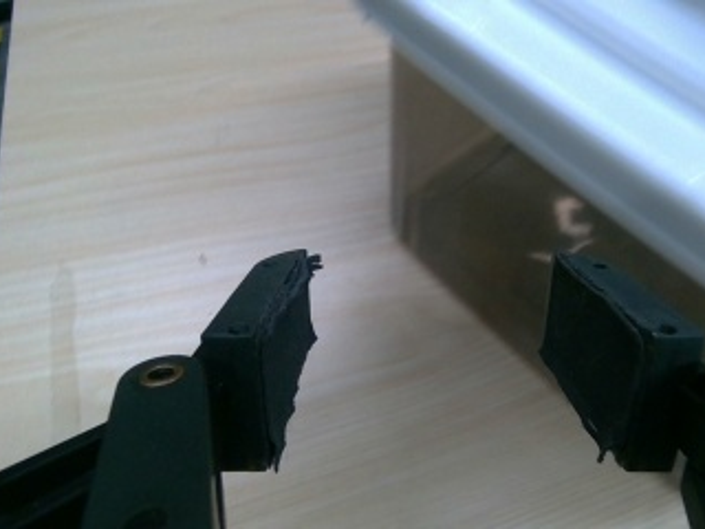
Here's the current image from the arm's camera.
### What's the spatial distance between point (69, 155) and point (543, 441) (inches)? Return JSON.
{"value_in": 10.6}

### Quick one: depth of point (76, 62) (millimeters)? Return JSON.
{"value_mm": 300}

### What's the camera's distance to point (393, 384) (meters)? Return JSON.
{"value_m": 0.201}

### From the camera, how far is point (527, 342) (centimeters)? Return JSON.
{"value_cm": 21.1}

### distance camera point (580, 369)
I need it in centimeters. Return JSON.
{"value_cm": 8.4}

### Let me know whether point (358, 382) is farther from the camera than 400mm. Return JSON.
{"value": false}

